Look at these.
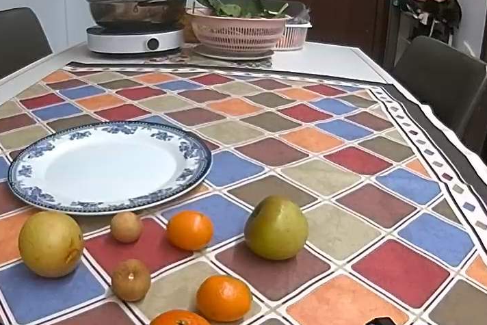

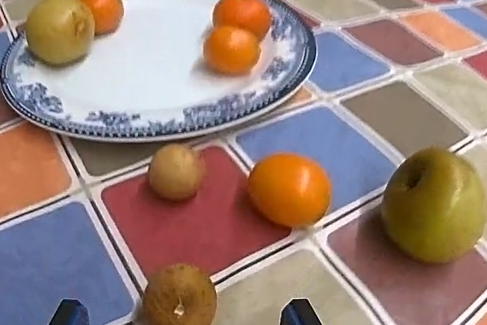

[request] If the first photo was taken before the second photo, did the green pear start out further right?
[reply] no
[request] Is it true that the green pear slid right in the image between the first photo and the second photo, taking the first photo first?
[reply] yes
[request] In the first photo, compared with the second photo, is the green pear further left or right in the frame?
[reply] left
